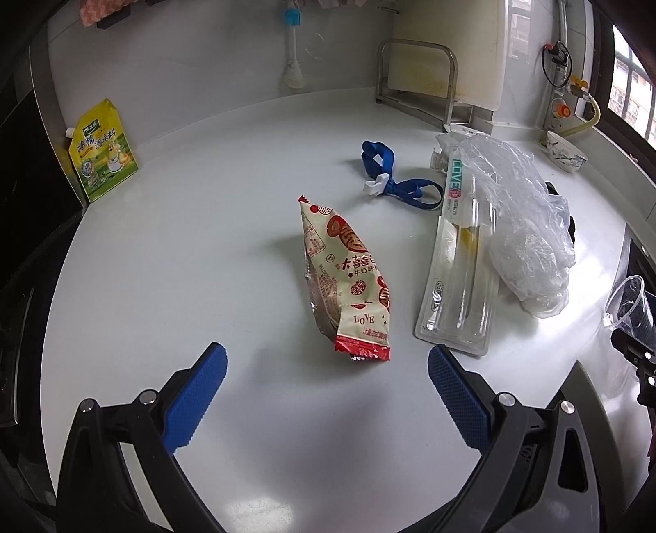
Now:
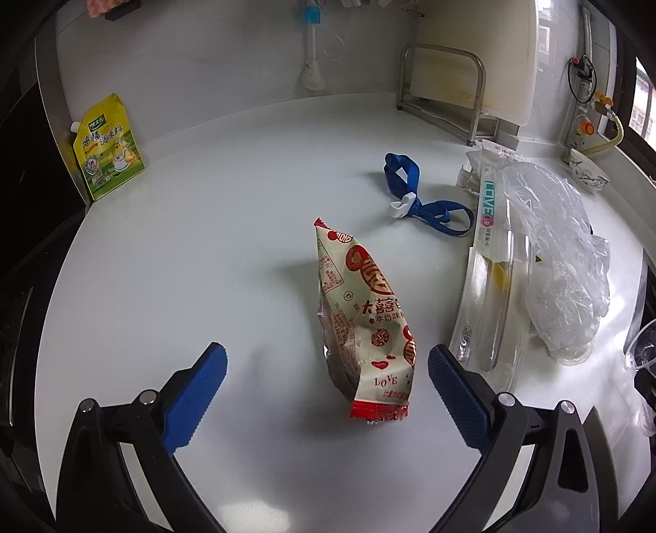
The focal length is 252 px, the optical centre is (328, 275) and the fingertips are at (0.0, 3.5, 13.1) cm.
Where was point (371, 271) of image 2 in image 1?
[348, 234]
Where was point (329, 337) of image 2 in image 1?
[315, 294]
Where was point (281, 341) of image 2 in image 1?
[272, 307]
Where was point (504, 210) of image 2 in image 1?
[470, 183]
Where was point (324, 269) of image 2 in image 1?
[308, 237]
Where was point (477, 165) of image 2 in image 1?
[446, 147]
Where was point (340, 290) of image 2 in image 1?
[323, 254]
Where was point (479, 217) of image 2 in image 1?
[447, 190]
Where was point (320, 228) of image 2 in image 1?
[303, 203]
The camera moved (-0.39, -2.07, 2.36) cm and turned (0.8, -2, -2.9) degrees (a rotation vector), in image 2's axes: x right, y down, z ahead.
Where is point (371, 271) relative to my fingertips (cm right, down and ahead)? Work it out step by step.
Match in image 1: (348, 234)
Lens distortion: small
With the camera's turn undone = (348, 234) rotated by (-0.8, 2, 2.9) degrees = (359, 239)
Disparity in y = 239 − 271 = -32 px
Pixels from centre = 239 − 275 = -36 px
Depth = (focal length × move down − pixels from centre × move ahead) ÷ disparity = (252 × (-2.07) − (-36) × 2.36) ÷ (-32) = (-521.64 − (-84.96)) ÷ (-32) = -436.68 ÷ (-32) = 13.6 cm
Right of the camera = (x − centre x) × depth ÷ focal length = (371 − 328) × 13.6 ÷ 252 = 2.3 cm
Down from the camera = (y − centre y) × depth ÷ focal length = (271 − 275) × 13.6 ÷ 252 = -0.2 cm
Offset = (right, down, depth) − fingertips = (2.3, -0.2, 13.6) − (0.0, 3.5, 13.1) = (2.3, -3.7, 0.5) cm
Would closing now pinch that exact spot? no
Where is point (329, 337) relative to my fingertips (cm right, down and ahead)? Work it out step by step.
Match in image 1: (315, 294)
Lens distortion: small
With the camera's turn undone = (315, 294) rotated by (-0.8, 2, 2.9) degrees = (323, 297)
Disparity in y = 297 − 337 = -40 px
Pixels from centre = 297 − 275 = 22 px
Depth = (focal length × move down − pixels from centre × move ahead) ÷ disparity = (252 × (-2.07) − 22 × 2.36) ÷ (-40) = (-521.64 − 51.92) ÷ (-40) = -573.56 ÷ (-40) = 14.3 cm
Right of the camera = (x − centre x) × depth ÷ focal length = (329 − 328) × 14.3 ÷ 252 = 0.1 cm
Down from the camera = (y − centre y) × depth ÷ focal length = (337 − 275) × 14.3 ÷ 252 = 3.5 cm
Offset = (right, down, depth) − fingertips = (0.1, 3.5, 14.3) − (0.0, 3.5, 13.1) = (0.1, 0.0, 1.2) cm
Would closing now pinch that exact spot? maybe
